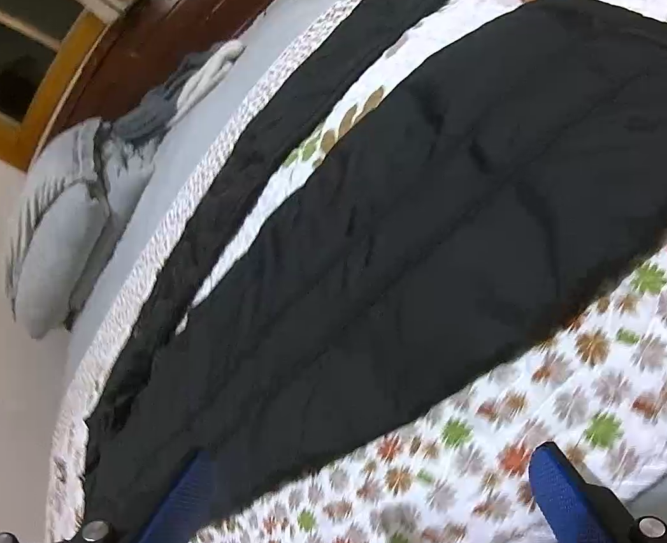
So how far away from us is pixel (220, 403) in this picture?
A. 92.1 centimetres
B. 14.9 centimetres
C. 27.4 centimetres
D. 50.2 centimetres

C

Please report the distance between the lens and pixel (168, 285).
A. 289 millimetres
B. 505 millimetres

B

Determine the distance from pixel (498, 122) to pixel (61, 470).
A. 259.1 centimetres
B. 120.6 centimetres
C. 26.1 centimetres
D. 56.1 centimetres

B

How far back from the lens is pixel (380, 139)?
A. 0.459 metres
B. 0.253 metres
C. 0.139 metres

B

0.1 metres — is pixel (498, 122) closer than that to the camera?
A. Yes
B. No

B

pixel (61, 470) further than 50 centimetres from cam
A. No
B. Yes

B

